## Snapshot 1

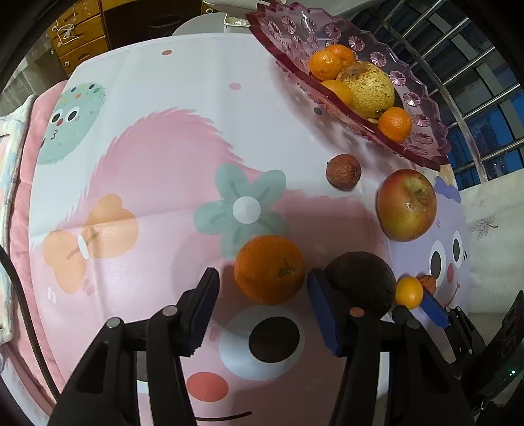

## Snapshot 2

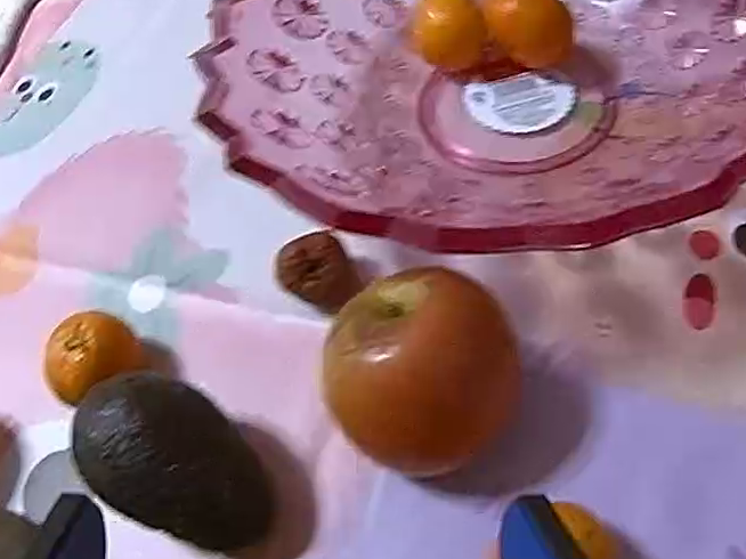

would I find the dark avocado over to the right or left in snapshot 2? Left
